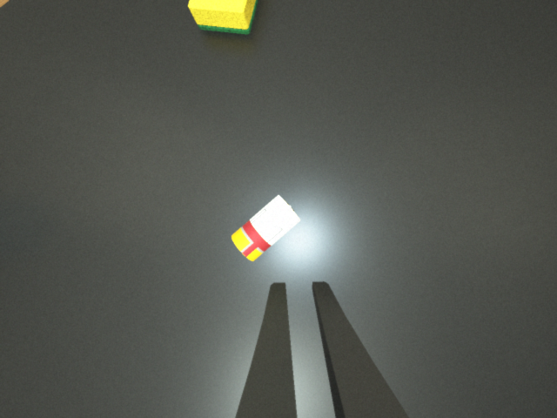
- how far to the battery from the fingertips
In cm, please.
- approx. 12.9 cm
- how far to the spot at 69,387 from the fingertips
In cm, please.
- approx. 32.1 cm
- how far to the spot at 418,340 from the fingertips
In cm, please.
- approx. 19.9 cm
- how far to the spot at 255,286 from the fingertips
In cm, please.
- approx. 16.4 cm
